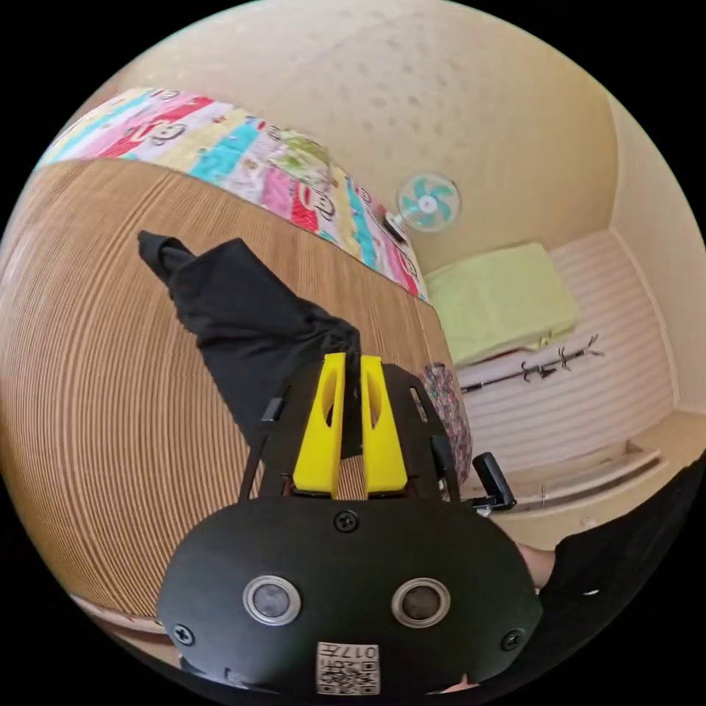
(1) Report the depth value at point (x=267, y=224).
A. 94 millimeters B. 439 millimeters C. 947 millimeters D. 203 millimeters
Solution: B
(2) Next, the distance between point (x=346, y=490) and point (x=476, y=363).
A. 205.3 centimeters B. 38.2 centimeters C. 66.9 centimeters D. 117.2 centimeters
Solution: A
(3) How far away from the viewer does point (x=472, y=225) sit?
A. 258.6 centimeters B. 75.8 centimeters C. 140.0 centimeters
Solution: C
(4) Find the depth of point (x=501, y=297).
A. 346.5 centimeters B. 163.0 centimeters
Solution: B
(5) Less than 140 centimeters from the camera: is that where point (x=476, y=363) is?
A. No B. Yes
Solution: A
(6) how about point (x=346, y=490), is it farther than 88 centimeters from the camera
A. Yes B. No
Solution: B
